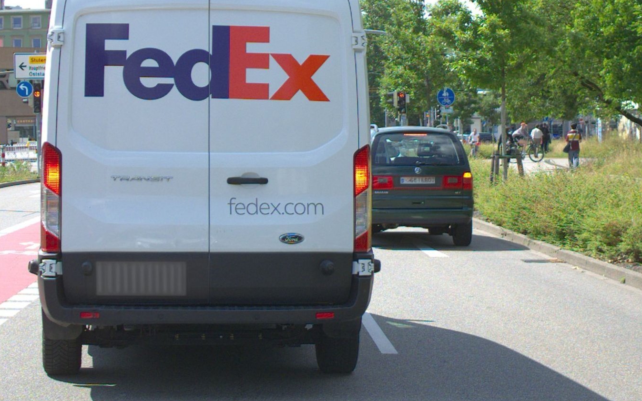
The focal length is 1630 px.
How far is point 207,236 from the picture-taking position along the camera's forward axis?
9.20 m

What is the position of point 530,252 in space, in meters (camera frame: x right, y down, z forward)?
(2.86, 0.70, 22.35)

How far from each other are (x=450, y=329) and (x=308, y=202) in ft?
13.9

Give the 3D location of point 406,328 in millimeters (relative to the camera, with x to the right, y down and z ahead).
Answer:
(700, 1036, 13360)

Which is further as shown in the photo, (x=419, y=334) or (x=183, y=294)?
(x=419, y=334)

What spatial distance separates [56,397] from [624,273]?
10.1 meters

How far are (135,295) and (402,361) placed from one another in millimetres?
2704

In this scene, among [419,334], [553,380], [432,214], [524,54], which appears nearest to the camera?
[553,380]

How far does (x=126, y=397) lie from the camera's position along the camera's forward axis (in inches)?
377

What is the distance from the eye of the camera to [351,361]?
1007cm

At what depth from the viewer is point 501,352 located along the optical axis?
38.7 ft

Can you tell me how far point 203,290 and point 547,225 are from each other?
14757 mm

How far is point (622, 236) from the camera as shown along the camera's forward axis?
64.9ft

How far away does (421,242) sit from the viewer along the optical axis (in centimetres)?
2452

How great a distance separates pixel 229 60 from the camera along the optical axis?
923 centimetres

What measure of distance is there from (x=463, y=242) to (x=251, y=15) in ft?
51.0

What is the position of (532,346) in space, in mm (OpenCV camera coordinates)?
(1566, 1075, 12166)

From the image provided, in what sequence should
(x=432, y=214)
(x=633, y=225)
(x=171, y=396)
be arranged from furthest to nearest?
(x=432, y=214) > (x=633, y=225) > (x=171, y=396)

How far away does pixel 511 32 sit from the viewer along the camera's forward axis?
30375mm

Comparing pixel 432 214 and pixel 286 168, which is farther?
pixel 432 214

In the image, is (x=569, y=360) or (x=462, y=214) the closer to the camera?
(x=569, y=360)

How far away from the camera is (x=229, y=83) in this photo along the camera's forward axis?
9229 millimetres

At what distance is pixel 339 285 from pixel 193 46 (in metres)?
1.58
